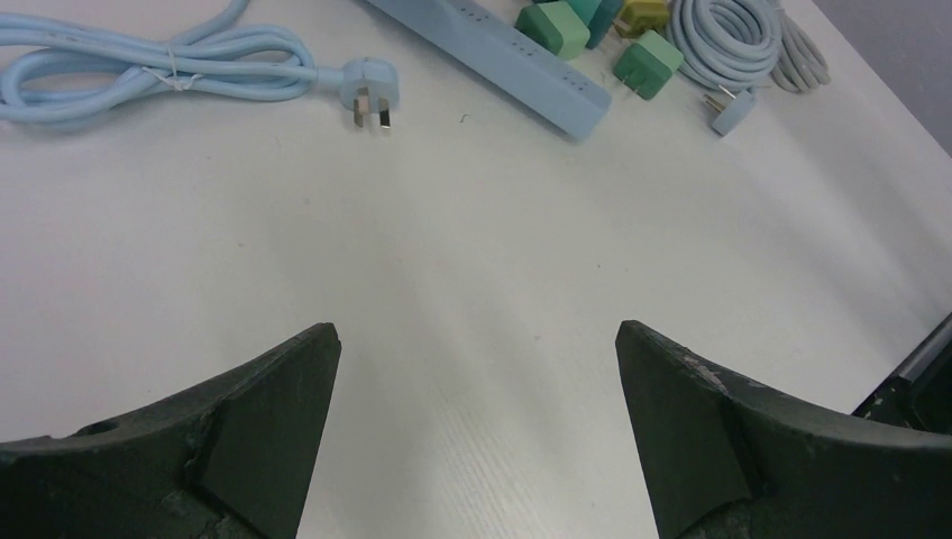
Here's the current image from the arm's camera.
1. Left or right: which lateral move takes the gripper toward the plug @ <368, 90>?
Left.
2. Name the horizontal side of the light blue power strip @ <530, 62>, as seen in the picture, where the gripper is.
Left.
